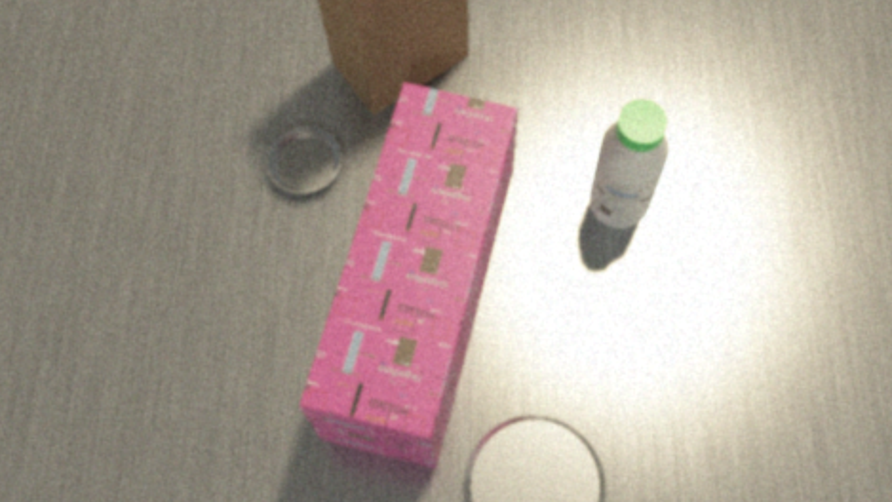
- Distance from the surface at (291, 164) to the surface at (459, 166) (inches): 6.2
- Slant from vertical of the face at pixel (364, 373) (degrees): 90
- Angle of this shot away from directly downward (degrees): 21
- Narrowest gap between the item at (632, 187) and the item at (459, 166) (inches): 2.1
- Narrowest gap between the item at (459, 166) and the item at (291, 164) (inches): 1.7
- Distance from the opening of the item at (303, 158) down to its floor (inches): 0.3
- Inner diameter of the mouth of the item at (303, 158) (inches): 2.0
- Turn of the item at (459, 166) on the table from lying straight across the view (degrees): 75
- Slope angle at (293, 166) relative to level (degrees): 0
